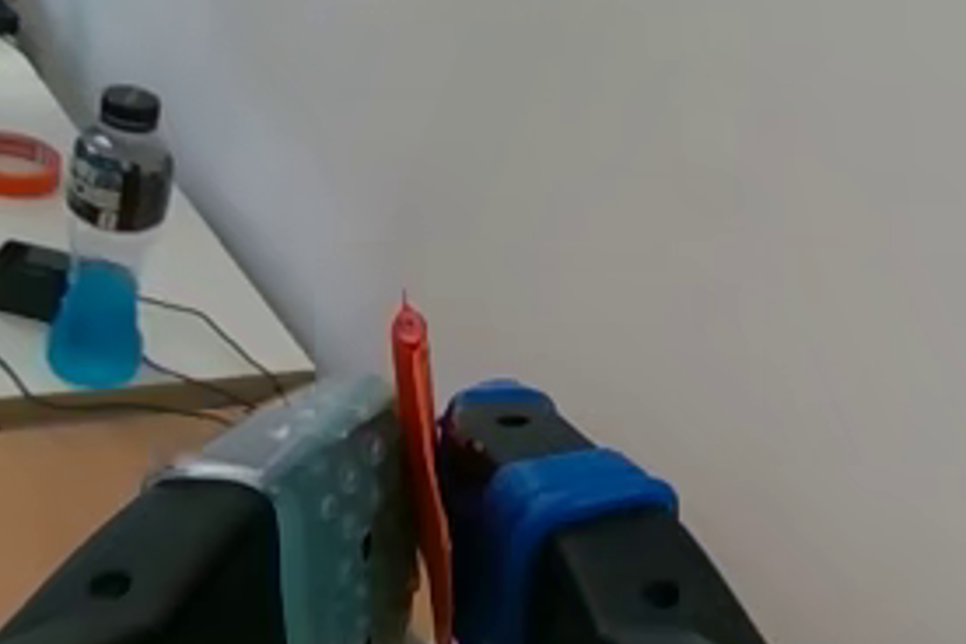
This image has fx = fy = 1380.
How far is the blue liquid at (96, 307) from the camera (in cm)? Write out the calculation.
Physical size ≈ 9.4 cm
Edges: (96, 260), (96, 386)
Size in pixels = 386 - 260 = 126 px
Depth = focal length × physical size / size in pixels = 1380 × 9.4 / 126 = 103.0 cm
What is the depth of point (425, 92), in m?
0.987
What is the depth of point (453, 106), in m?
0.961
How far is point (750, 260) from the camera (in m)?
0.760
